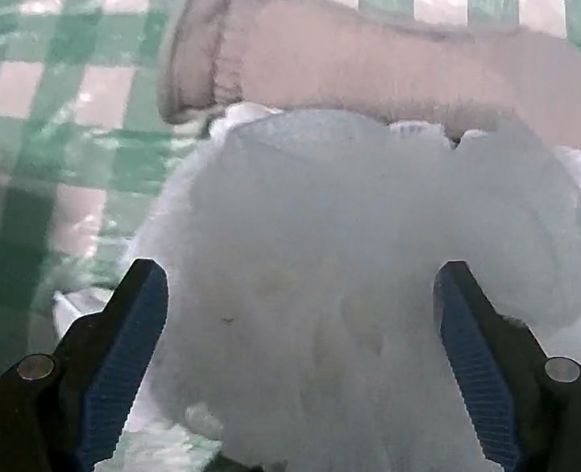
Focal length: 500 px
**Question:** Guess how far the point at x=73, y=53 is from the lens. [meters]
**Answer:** 0.252 meters

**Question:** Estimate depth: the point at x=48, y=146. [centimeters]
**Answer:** 24.4 centimeters

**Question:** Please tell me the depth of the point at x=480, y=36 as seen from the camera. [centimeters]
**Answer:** 22.0 centimeters

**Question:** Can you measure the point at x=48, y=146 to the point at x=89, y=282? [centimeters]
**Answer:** 7.8 centimeters

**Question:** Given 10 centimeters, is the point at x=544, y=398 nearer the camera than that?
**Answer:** Yes

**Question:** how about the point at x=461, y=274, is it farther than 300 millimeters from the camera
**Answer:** No

